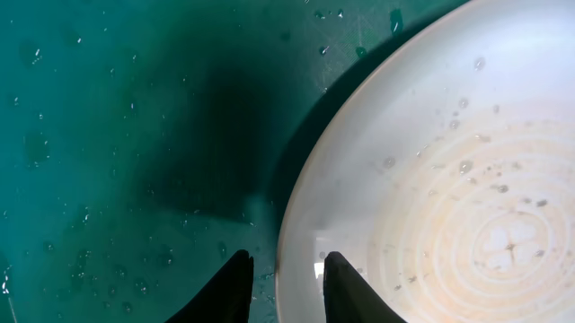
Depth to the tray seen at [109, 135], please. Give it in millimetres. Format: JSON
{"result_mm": 102}
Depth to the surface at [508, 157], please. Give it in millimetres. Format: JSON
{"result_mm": 101}
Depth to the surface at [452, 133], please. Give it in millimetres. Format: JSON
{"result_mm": 98}
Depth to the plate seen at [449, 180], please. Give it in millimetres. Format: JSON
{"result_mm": 102}
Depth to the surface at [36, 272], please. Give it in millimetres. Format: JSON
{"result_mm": 115}
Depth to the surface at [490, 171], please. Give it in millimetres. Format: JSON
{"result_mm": 102}
